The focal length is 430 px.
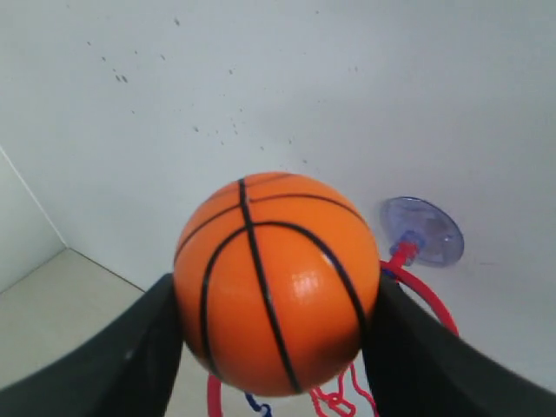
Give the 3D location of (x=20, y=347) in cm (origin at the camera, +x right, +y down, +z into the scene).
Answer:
(-37.7, 23.1, 63.5)

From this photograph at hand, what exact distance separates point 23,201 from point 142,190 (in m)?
0.443

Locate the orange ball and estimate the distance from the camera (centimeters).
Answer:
(275, 280), 9.1 centimeters

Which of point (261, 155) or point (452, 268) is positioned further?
point (261, 155)

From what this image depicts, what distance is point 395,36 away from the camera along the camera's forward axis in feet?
0.518

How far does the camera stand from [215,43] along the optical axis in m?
0.222

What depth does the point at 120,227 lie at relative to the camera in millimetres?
525

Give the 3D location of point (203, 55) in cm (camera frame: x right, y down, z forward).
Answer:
(-4.0, -7.4, 23.3)

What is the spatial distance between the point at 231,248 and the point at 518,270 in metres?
0.143

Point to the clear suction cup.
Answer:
(421,228)

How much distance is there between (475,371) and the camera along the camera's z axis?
7.4 cm

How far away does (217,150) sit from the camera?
0.282 m

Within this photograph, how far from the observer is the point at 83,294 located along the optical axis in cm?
70.8

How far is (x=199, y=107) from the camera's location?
26.6cm

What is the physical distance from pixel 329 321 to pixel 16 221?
786 mm

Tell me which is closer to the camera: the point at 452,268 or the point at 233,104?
the point at 452,268

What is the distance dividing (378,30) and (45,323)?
698 millimetres

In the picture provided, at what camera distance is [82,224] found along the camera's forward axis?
64.1 cm

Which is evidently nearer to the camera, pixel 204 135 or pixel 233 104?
pixel 233 104
